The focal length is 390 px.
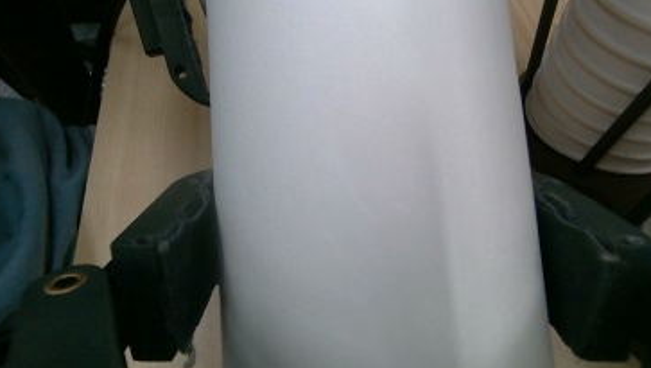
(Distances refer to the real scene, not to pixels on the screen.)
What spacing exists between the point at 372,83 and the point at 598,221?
4.8cm

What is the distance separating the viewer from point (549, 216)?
0.075m

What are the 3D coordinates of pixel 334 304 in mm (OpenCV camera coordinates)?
(2, 20, 65)

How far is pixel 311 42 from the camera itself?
0.218ft

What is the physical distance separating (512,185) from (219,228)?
5.7 cm

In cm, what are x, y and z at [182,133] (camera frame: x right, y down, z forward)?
(-10.1, -3.6, 27.6)

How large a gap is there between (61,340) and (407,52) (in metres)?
0.066

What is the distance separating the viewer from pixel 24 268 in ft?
0.656

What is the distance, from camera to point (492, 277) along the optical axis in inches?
2.66

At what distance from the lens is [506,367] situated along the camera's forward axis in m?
0.067

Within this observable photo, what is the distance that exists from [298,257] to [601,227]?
2.09 inches

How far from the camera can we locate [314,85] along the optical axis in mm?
66

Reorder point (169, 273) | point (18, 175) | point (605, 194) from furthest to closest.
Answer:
point (18, 175) → point (605, 194) → point (169, 273)

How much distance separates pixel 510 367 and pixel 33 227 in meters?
0.244

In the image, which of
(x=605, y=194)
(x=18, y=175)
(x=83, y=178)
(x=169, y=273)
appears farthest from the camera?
(x=83, y=178)

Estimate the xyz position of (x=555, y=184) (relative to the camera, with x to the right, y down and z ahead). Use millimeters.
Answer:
(50, 0, 84)

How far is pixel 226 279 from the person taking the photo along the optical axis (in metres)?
0.079

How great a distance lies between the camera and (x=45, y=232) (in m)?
0.224

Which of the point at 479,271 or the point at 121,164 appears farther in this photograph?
the point at 121,164

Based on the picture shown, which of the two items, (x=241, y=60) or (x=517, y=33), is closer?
(x=241, y=60)

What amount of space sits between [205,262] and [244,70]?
0.124 feet

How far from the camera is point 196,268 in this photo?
7.4cm

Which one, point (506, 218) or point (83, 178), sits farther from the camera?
point (83, 178)
